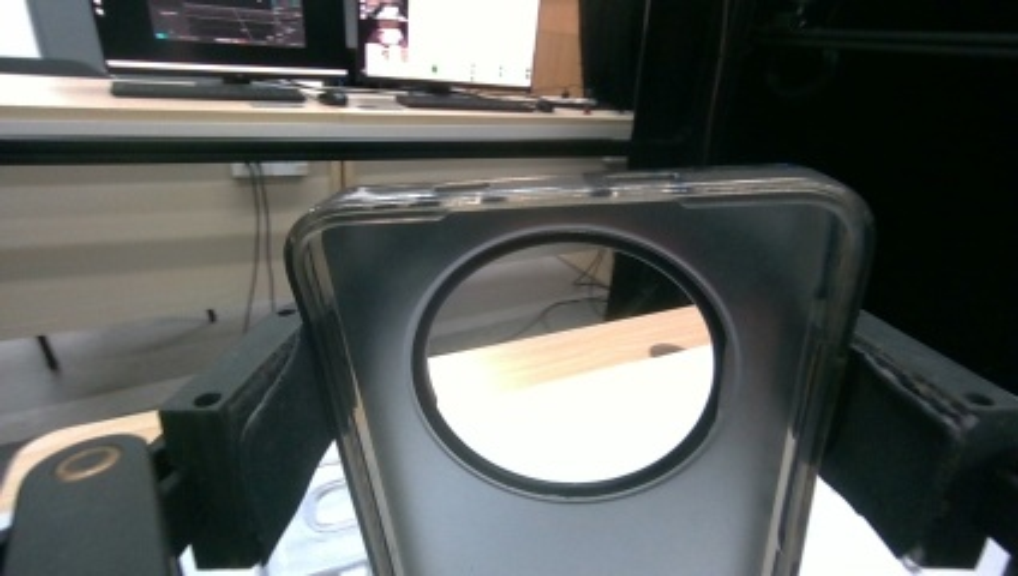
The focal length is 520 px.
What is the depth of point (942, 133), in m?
1.124
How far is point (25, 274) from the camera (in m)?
1.104
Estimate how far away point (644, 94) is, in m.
1.365
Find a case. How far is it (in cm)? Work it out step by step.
Pixel: (750, 234)
Opposite edges: (324, 390), (842, 366)
Size in pixels = √((842 - 324)² + (390 - 366)²) = 519 px
Real size ≈ 7.8 cm
Distance from the camera = focal length · real size / size in pixels = 520 · 7.8 / 519 = 7.8 cm
